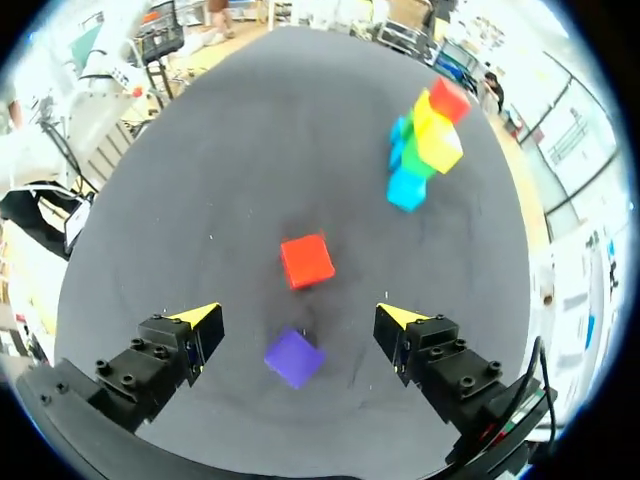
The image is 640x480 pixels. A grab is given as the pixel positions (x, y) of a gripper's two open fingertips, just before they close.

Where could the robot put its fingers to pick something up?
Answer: [[272, 275], [334, 256]]

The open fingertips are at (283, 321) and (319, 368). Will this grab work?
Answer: Yes

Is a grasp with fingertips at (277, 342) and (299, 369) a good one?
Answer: No

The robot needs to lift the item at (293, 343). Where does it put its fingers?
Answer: [[268, 374], [317, 329]]

